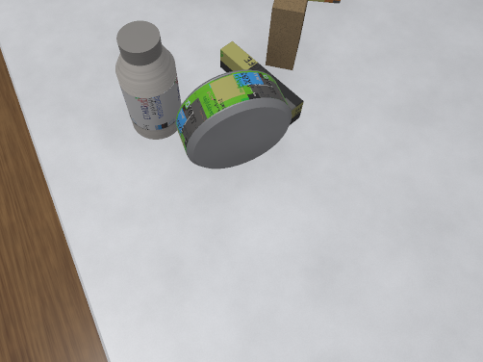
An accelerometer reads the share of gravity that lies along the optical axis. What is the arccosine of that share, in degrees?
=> 26
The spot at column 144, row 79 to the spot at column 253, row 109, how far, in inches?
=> 3
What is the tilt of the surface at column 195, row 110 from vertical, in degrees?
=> 47
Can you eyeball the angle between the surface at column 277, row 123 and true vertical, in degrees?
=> 0
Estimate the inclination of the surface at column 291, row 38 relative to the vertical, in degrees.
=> 0
